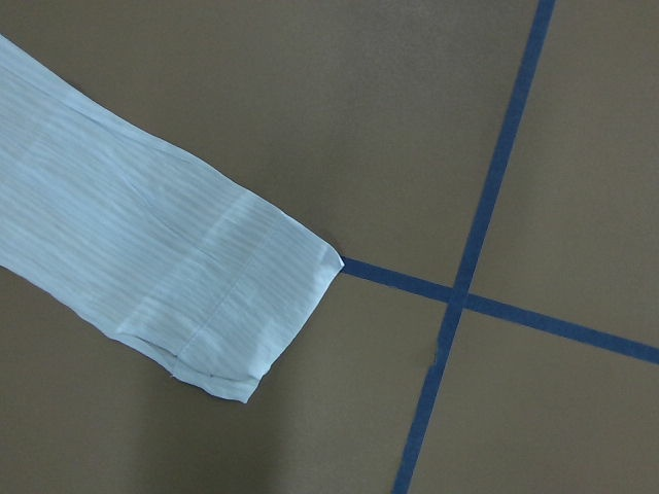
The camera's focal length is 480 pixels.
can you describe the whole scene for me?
a pale, light bluish piece of fabric comes in from the left edge and lies across a brownish surface. dark blue lines cross on the right side, splitting the surface into big sections. nothing else is lying on it.
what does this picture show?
a pale piece of cloth lying on a flat brown surface marked with dark blue lines.
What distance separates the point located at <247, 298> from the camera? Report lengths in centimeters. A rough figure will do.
The camera is 30 centimetres from the point located at <247, 298>.
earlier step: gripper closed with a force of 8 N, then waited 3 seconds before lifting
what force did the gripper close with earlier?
it closed with a force of 8 N.
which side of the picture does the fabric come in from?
the left side
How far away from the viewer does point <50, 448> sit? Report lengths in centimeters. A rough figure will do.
30 centimetres from the camera.
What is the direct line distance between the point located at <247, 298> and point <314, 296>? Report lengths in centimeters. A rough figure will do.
approx 4 centimetres
